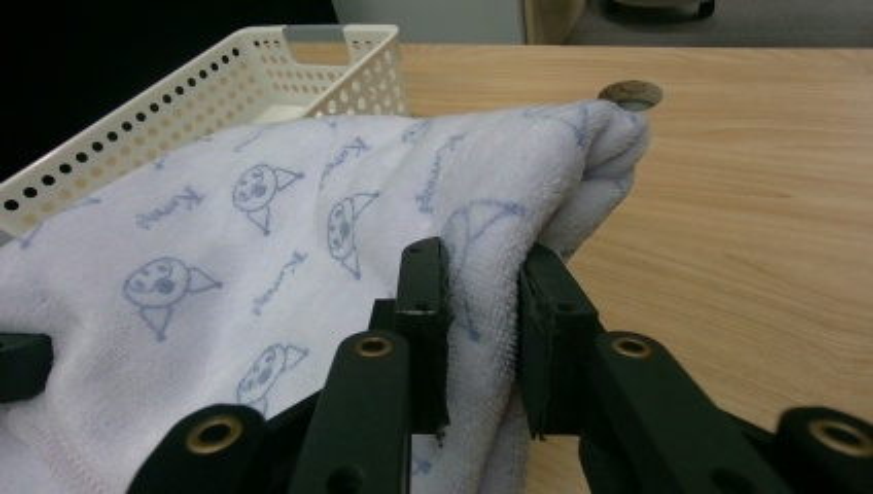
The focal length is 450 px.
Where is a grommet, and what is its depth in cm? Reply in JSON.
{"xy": [631, 95], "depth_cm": 36.5}
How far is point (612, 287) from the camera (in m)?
0.248
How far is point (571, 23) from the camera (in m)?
1.670
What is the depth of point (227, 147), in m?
0.191
